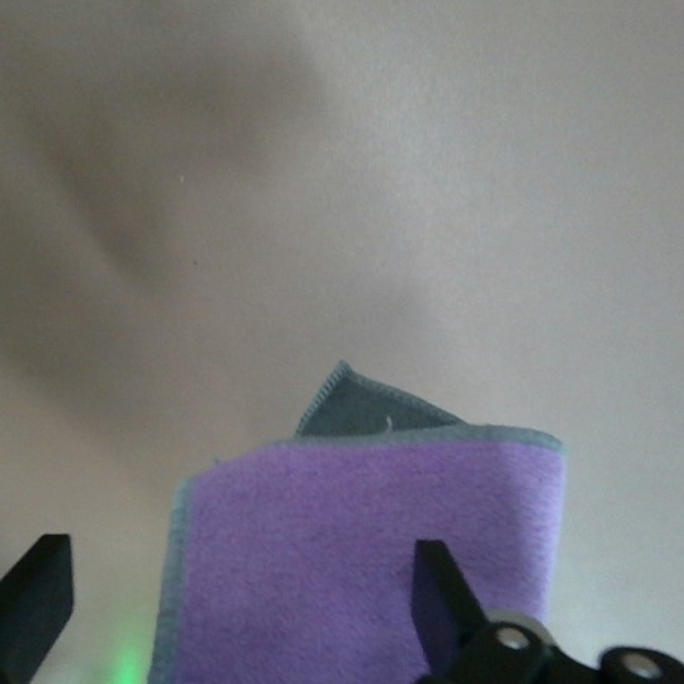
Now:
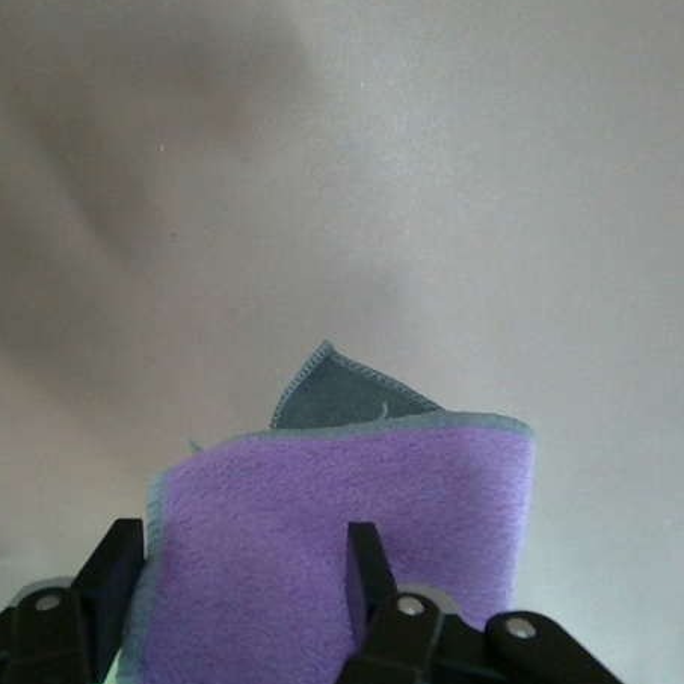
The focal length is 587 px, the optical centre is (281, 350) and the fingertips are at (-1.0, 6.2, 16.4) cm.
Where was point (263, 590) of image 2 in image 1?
[294, 609]
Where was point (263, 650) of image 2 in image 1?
[296, 675]
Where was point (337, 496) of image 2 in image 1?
[373, 505]
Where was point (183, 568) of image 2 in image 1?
[208, 593]
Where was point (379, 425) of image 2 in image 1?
[414, 434]
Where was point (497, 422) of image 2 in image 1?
[535, 437]
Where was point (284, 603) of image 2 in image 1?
[318, 621]
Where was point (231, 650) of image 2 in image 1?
[262, 677]
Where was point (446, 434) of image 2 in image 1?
[485, 447]
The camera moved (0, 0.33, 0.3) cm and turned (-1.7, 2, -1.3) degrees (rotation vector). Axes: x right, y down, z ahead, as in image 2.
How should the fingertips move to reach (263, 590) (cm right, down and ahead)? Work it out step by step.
Same point in image 1: (294, 609)
Lens distortion: small
Corrected for the turn = (294, 609) rotated by (1.7, -2, 1.3) degrees = (268, 588)
Shift in x = 268 − 263 = 5 px, too small to triangulate
Depth ≈ 17.2 cm
Right of the camera = (x − centre x) × depth / focal length = (263 − 281) × 17.2 / 587 = -0.5 cm
Down from the camera = (y − centre y) × depth / focal length = (590 − 350) × 17.2 / 587 = 7.0 cm
Offset = (right, down, depth) − fingertips = (-0.5, 7.0, 17.2) − (-1.0, 6.2, 16.4) = (0.5, 0.8, 0.8) cm
Would closing now pinch that exact spot? maybe
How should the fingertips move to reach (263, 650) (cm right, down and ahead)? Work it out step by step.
Same point in image 1: (296, 675)
Lens distortion: small
Corrected for the turn = (296, 675) rotated by (1.7, -2, 1.3) degrees = (268, 653)
Shift in x = 268 − 263 = 5 px, too small to triangulate
Depth ≈ 16.3 cm
Right of the camera = (x − centre x) × depth / focal length = (263 − 281) × 16.3 / 587 = -0.5 cm
Down from the camera = (y − centre y) × depth / focal length = (650 − 350) × 16.3 / 587 = 8.3 cm
Offset = (right, down, depth) − fingertips = (-0.5, 8.3, 16.3) − (-1.0, 6.2, 16.4) = (0.5, 2.1, -0.1) cm
Would closing now pinch that exact spot? no
